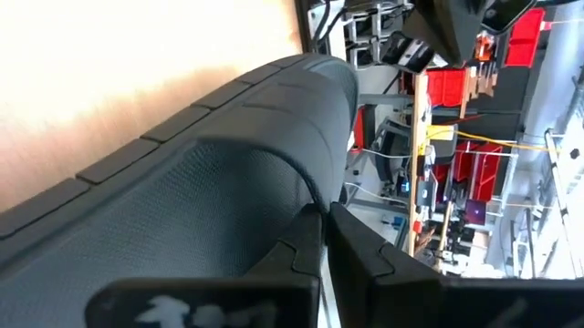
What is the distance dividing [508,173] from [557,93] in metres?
1.158

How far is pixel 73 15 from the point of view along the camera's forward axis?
22.9cm

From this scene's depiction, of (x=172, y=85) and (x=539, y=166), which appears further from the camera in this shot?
(x=539, y=166)

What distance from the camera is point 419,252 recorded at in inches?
113.92

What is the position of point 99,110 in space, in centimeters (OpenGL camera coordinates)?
(-16.9, 4.9, -25.7)

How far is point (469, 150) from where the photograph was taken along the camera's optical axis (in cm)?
407.9

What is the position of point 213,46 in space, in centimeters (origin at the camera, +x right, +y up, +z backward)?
(-9.5, 14.4, -35.1)

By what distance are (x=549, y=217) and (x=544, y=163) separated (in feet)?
2.394

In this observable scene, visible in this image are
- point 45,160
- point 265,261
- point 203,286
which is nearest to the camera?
point 203,286

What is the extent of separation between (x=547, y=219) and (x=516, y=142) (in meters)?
1.097

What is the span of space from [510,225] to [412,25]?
195.81 inches

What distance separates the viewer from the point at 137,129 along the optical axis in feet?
0.953

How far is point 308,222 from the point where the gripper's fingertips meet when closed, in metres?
0.024

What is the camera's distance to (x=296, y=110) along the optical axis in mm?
122

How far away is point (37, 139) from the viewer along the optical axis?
22.2cm

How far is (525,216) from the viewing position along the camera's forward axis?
406.4 centimetres

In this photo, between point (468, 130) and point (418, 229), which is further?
point (468, 130)

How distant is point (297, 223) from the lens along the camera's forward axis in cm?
8.6

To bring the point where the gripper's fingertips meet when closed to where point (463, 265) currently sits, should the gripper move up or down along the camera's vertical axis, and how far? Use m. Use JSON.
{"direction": "down", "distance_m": 1.084}

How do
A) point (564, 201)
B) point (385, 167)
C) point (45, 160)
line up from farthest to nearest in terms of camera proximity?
point (564, 201)
point (385, 167)
point (45, 160)

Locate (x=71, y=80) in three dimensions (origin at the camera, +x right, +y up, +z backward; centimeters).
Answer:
(-17.7, 6.9, -23.5)

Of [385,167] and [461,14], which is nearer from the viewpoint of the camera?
[461,14]

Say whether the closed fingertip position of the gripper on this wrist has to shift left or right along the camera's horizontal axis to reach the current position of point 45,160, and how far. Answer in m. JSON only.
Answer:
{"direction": "left", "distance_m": 0.204}

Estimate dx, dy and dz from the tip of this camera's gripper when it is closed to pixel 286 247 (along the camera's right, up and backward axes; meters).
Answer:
(-0.012, -0.001, 0.039)

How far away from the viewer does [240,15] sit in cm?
38.2

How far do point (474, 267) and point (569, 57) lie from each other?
9.262ft

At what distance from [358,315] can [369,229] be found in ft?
0.076
